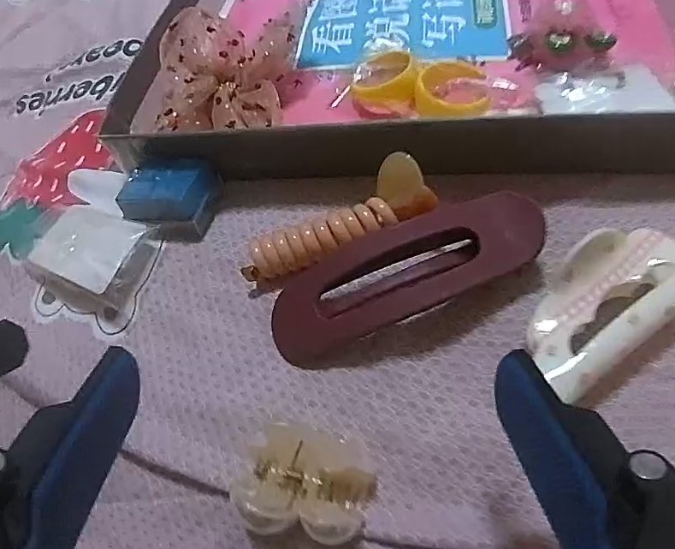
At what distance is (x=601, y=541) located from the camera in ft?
0.209

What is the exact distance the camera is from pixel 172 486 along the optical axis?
0.603 feet

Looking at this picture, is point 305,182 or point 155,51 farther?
point 155,51

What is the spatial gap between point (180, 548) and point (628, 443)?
0.161 meters

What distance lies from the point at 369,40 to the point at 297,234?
0.140m

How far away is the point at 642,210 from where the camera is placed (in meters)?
0.185

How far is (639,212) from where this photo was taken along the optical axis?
0.606 feet

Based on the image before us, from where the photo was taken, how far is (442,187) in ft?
0.706

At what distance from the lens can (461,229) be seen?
0.181 meters

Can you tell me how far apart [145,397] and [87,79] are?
0.257m

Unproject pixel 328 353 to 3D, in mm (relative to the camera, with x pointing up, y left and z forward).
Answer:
(-29, 3, 192)

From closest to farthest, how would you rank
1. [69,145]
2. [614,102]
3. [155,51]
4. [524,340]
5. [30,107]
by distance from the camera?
[524,340]
[614,102]
[155,51]
[69,145]
[30,107]

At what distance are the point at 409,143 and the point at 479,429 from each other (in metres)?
0.111

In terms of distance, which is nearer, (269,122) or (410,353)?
(410,353)

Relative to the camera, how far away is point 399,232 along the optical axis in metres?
0.184

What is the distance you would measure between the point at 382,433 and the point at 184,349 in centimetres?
8.9

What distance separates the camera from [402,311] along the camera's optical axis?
17.7 cm

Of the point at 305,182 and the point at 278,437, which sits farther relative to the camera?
the point at 305,182

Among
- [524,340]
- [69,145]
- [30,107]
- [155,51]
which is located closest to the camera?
[524,340]

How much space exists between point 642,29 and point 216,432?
28.8 centimetres

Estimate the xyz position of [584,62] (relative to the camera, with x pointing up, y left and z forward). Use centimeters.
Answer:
(9.4, -11.5, 20.9)

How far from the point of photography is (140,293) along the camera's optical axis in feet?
0.752

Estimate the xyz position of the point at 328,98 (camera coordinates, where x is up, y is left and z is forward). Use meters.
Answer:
(0.091, 0.005, 0.261)
